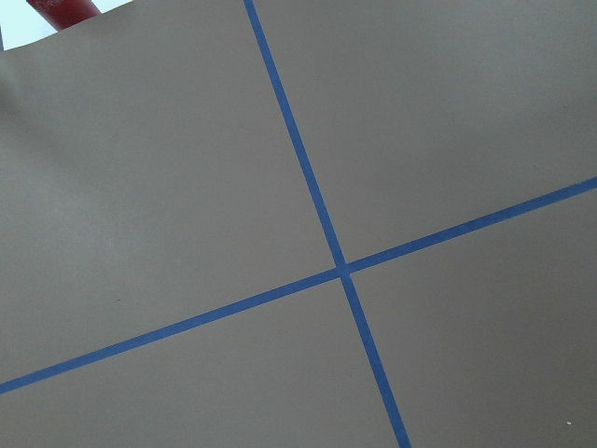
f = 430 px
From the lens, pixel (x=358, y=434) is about 38.4 centimeters away.
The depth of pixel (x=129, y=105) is 49.6 centimeters.
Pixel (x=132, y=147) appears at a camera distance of 48.3 centimeters.
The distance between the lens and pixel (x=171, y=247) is 45.0 centimeters.
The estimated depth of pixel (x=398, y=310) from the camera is 40.2 centimeters.
